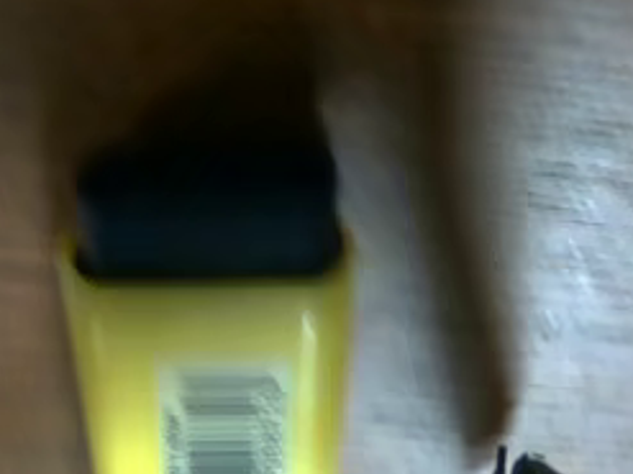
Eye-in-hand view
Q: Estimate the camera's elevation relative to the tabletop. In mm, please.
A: 68 millimeters
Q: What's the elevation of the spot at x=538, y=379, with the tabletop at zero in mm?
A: 0 millimeters
